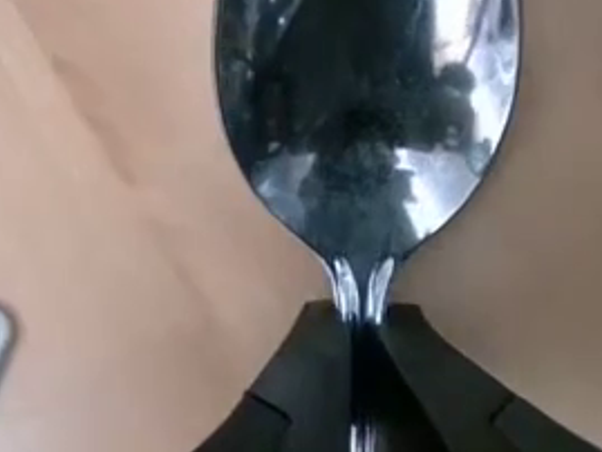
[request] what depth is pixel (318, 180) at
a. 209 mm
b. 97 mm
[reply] b. 97 mm
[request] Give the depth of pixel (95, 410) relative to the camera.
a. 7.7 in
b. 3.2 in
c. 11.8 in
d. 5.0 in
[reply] d. 5.0 in
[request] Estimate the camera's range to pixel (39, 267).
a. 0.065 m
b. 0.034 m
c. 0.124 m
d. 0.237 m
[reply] c. 0.124 m
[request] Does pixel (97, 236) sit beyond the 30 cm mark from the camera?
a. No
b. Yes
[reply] a. No
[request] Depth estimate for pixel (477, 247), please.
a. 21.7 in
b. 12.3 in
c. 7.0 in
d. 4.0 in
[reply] d. 4.0 in
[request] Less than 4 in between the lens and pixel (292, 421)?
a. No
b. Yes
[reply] b. Yes
